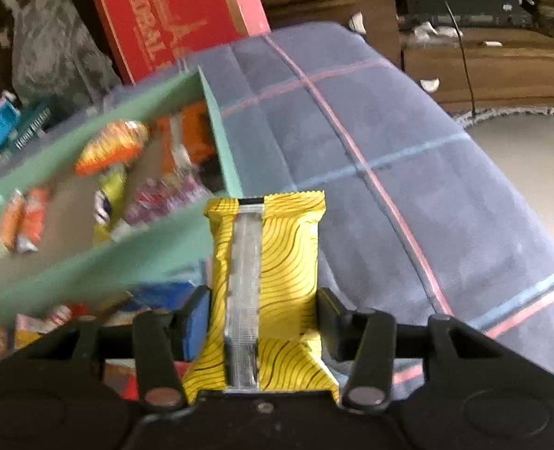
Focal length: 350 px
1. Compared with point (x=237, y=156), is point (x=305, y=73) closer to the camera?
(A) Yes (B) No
B
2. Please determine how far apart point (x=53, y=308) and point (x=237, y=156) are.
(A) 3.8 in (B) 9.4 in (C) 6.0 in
B
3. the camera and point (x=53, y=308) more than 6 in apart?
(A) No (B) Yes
B
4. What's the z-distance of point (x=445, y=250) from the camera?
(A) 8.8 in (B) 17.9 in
A
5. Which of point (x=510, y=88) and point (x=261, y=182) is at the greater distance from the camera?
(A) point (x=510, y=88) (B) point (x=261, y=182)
A
